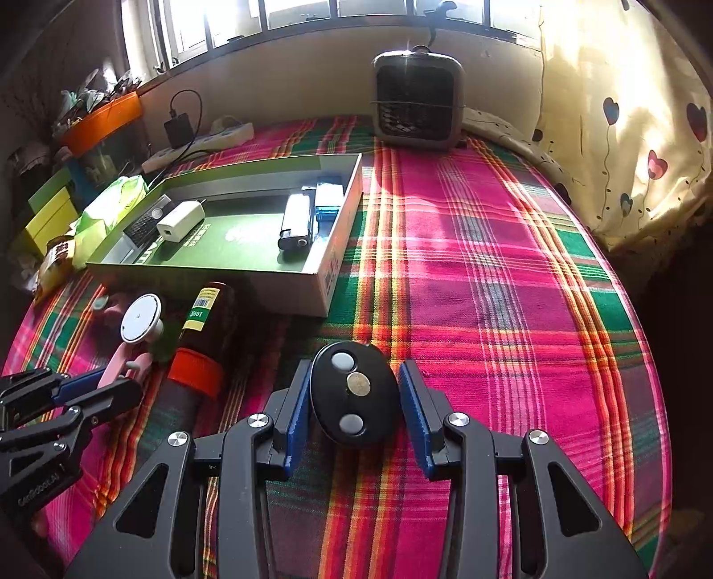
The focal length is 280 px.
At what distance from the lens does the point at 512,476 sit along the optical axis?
0.202 feet

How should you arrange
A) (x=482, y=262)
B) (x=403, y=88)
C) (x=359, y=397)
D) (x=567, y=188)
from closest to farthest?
1. (x=359, y=397)
2. (x=482, y=262)
3. (x=403, y=88)
4. (x=567, y=188)

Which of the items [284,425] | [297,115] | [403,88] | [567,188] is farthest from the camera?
[297,115]

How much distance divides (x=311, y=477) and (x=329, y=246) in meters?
0.11

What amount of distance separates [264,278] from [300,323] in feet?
0.11

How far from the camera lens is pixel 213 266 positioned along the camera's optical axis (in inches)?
7.39

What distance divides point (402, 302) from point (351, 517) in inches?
4.56

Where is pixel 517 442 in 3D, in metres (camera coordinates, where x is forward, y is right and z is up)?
(0.067, 0.052, -0.046)

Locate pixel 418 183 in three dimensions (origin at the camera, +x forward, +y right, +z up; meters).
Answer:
(0.244, 0.061, 0.112)

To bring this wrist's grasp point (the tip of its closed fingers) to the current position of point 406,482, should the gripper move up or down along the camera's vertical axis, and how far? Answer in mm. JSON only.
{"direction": "down", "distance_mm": 41}

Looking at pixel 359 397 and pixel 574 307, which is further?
pixel 574 307

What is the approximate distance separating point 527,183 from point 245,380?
1.109 feet

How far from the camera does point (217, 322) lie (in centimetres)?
12.1

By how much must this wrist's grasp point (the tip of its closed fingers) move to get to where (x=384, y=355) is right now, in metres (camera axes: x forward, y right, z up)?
(0.006, 0.014, 0.008)

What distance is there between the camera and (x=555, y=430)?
9.8 cm

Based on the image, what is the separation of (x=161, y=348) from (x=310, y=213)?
0.15 m

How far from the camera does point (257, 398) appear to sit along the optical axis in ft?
0.41

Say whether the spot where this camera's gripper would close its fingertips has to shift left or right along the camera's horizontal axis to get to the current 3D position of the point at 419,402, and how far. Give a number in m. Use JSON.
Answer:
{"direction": "right", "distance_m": 0.021}

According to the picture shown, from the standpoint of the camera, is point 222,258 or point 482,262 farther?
point 222,258

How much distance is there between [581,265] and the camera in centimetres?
16.5

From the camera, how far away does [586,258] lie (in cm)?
17.2

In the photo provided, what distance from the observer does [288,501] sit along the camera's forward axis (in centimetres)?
9.2

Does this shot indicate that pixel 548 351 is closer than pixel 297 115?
Yes

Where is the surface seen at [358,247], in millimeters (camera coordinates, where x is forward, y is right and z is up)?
(188, 3, 36)

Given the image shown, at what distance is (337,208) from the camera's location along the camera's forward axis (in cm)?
19.6

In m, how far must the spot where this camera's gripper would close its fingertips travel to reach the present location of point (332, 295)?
0.05
